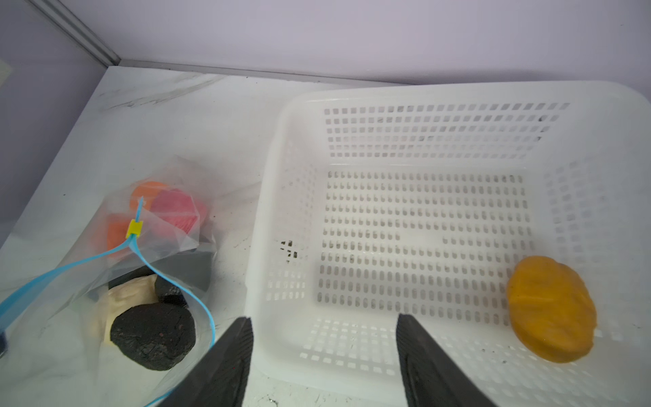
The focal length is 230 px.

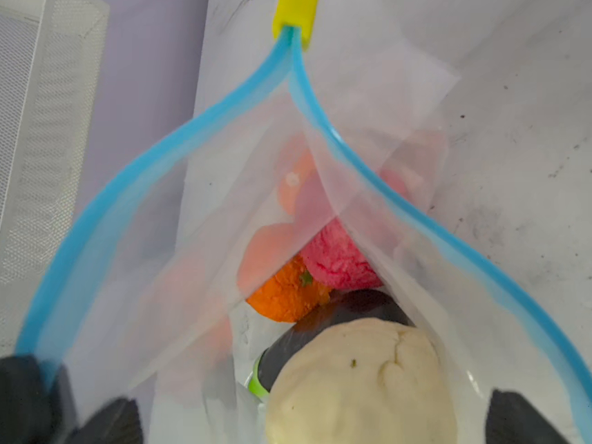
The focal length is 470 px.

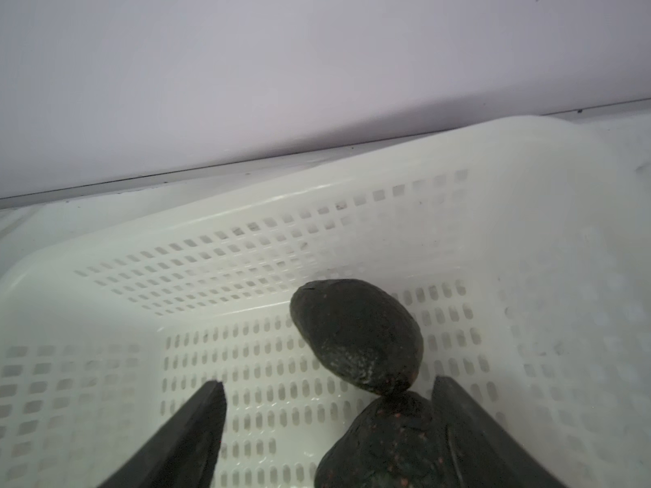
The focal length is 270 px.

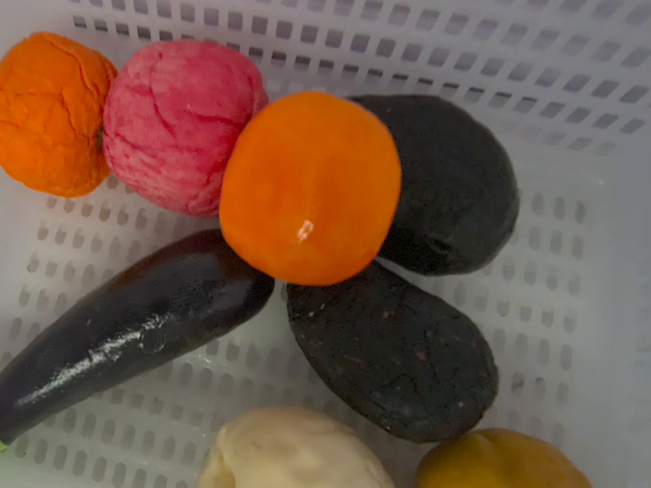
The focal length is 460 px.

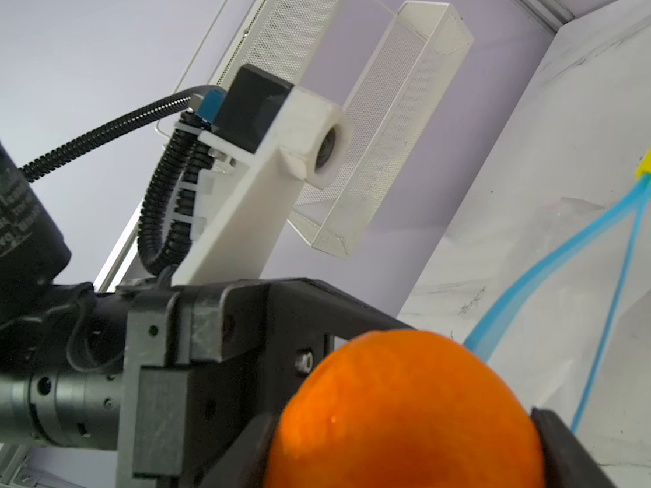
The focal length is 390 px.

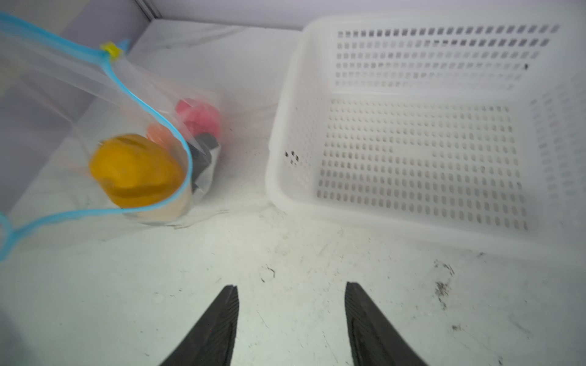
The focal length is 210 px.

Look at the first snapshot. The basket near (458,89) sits 23.5 centimetres from the camera.
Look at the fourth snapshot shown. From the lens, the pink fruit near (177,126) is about 16.0 centimetres away.
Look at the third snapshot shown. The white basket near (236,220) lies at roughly 15.7 centimetres from the camera.
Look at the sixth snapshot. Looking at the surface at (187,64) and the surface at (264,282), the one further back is the surface at (187,64).
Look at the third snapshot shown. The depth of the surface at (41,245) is 33.8 centimetres.
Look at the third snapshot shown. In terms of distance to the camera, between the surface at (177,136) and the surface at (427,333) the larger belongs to the surface at (177,136).
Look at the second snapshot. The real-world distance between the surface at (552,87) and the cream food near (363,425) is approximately 16.6 centimetres.
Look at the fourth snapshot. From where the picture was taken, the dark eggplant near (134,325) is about 16.6 centimetres away.
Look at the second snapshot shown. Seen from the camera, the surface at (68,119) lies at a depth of 40.5 centimetres.
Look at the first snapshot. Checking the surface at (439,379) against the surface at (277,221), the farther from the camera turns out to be the surface at (277,221).
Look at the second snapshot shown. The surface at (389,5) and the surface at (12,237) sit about 33.4 centimetres from each other.
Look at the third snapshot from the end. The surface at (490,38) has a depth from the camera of 20.5 centimetres.
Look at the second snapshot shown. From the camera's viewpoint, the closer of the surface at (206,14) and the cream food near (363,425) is the cream food near (363,425).
